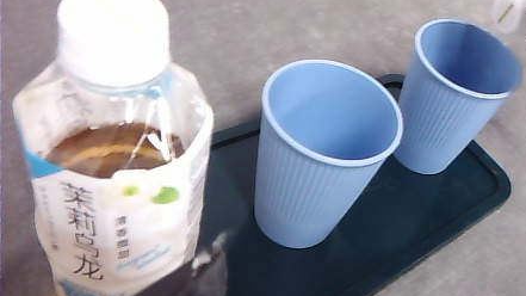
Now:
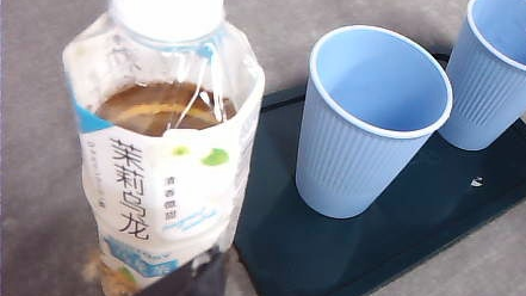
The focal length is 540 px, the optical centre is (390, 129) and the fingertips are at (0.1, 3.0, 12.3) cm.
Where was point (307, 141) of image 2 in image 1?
[263, 174]
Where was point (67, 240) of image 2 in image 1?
[22, 286]
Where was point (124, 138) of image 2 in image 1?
[74, 181]
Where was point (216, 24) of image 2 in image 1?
[162, 68]
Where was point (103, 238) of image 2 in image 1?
[57, 281]
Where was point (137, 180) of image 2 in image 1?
[89, 222]
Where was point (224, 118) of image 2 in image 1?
[173, 157]
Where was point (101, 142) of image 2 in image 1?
[52, 186]
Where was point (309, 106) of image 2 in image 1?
[263, 140]
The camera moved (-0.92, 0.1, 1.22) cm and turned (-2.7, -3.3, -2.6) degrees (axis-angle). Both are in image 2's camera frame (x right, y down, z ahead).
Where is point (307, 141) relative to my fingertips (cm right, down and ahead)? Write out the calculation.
In image 1: (263, 174)
Lens distortion: small, but the point shifts too little to triangulate reliably
Depth by eye ≈ 31.8 cm
Right of the camera = (x − centre x) × depth / focal length = (307 − 390) × 31.8 / 540 = -4.9 cm
Down from the camera = (y − centre y) × depth / focal length = (141 − 129) × 31.8 / 540 = 0.7 cm
From the fingertips = (right, down, depth) − fingertips = (-4.9, 0.7, 31.8) − (0.1, 3.0, 12.3) = (-5.0, -2.3, 19.5) cm
Is that point where the fingertips would close? no
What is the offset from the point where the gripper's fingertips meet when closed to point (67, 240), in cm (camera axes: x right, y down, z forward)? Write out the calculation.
In image 1: (22, 286)
Lens distortion: small
Corrected for the turn = (22, 286) rotated by (2.7, 3.3, 2.6) degrees = (64, 238)
Parallax in x = 64 − 67 = -3 px, too small to triangulate
Depth by eye ≈ 30.2 cm
Right of the camera ≈ -17.9 cm
Down from the camera ≈ 6.1 cm
From the fingertips = (right, down, depth) − fingertips = (-17.9, 6.1, 30.2) − (0.1, 3.0, 12.3) = (-18.0, 3.1, 17.9) cm
Is that point where the fingertips would close? no
